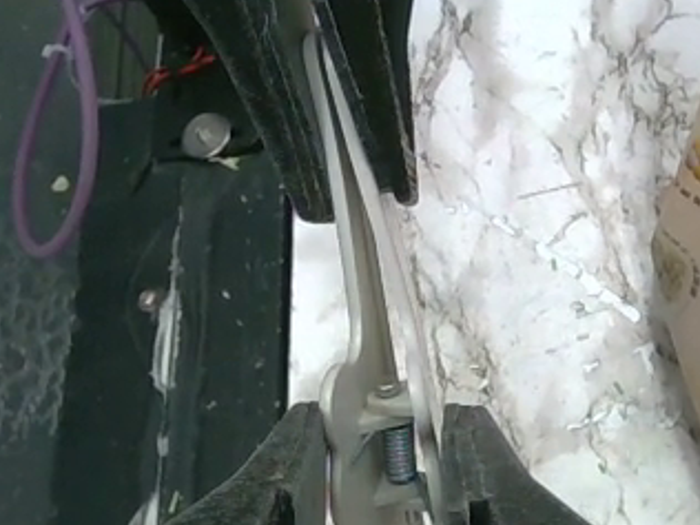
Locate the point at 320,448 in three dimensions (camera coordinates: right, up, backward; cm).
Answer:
(-0.4, -2.8, -12.9)

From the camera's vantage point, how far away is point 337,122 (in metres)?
0.144

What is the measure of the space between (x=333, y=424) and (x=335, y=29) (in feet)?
0.202

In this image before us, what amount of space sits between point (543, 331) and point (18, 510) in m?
0.284

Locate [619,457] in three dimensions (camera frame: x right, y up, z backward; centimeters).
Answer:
(11.9, -8.6, -37.3)

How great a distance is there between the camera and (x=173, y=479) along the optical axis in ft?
1.438

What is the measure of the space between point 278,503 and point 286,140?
0.220 ft

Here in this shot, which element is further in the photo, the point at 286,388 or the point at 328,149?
the point at 286,388

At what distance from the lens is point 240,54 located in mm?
136

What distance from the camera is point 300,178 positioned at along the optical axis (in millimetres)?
151

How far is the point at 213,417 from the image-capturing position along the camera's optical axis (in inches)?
17.54

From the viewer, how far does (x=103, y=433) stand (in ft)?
1.512

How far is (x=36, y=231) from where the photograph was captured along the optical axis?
0.530 metres

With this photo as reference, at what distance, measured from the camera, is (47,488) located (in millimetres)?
459

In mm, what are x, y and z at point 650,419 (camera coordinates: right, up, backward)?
(134, -70, -376)

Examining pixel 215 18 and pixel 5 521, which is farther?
pixel 5 521

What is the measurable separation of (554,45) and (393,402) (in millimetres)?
370

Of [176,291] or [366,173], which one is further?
[176,291]

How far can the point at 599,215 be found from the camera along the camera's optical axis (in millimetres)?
423

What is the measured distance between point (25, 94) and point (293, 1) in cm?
49.3

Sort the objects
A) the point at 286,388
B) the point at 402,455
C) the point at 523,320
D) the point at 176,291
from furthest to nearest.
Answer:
the point at 176,291 > the point at 286,388 > the point at 523,320 > the point at 402,455

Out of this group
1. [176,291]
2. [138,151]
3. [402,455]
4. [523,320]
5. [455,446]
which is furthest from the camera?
[138,151]

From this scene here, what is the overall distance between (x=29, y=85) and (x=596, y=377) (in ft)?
1.328
